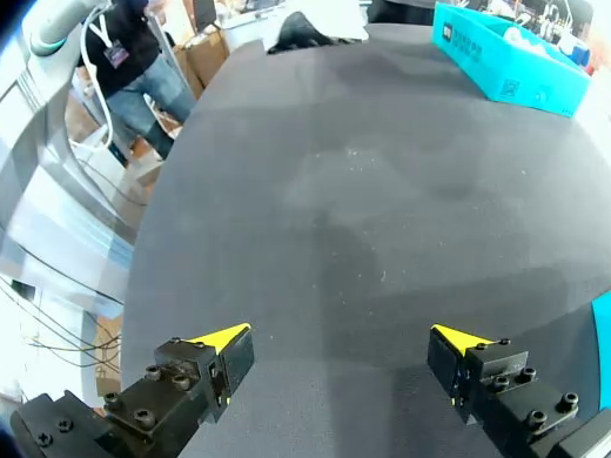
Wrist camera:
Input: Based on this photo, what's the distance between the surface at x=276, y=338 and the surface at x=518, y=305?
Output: Roughly 25.8 centimeters.
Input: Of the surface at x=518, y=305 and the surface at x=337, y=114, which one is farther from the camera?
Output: The surface at x=337, y=114.
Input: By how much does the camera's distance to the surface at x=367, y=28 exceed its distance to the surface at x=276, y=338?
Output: Roughly 39.5 centimeters.
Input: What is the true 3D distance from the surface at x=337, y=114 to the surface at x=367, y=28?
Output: Roughly 57.6 centimeters.
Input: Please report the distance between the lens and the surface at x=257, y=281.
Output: Roughly 25.9 centimeters.
